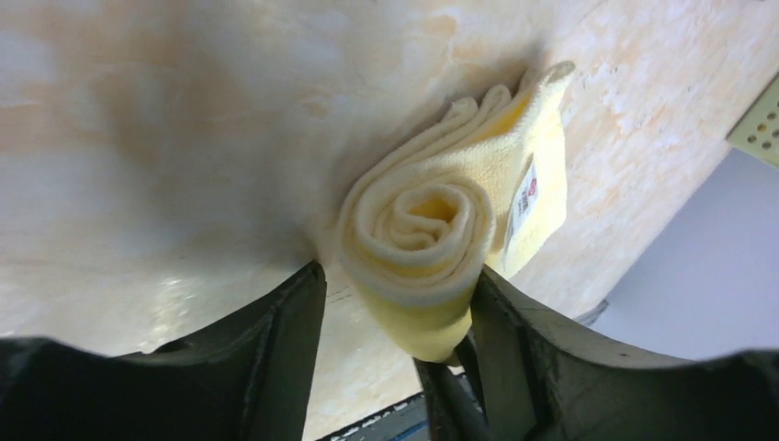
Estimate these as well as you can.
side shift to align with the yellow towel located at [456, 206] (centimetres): right 2.0
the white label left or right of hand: right
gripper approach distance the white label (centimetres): 4.1
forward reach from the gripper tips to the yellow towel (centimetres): 0.7
